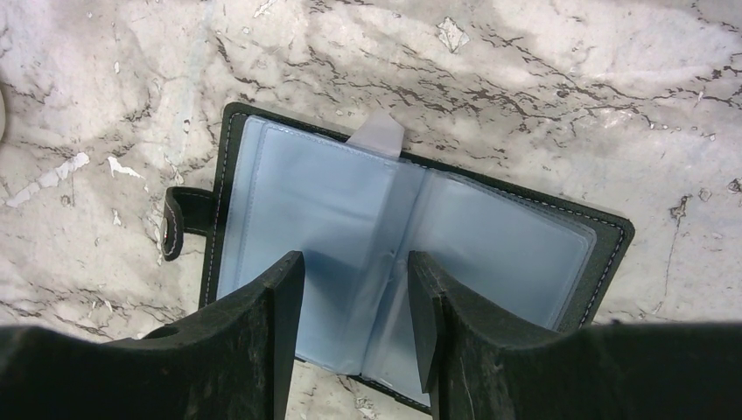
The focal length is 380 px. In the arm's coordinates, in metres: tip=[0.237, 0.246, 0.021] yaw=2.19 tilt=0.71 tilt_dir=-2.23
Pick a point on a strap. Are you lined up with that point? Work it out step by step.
Strap: pixel (189, 201)
Where the gripper would land if lowered vertically: (356, 259)
Offset right in the picture ≈ -0.071 m
Offset up in the picture ≈ 0.021 m
Picture right, in the arm's axes = (cos(yaw), sin(yaw)) = (cos(2.19), sin(2.19)) = (-0.580, 0.814)
Picture up, in the arm's axes = (-sin(yaw), cos(yaw)) = (-0.814, -0.580)
Move = offset right × picture right + offset up × picture up = -0.071 × (-0.580, 0.814) + 0.021 × (-0.814, -0.580) = (0.024, -0.070) m
Goal = tip + move = (0.237, 0.246) + (0.024, -0.070) = (0.261, 0.176) m
Length of the move = √(0.024² + (-0.070)²) = 0.074 m
Lined up (within 0.02 m)? 0.074 ≥ 0.02, so no
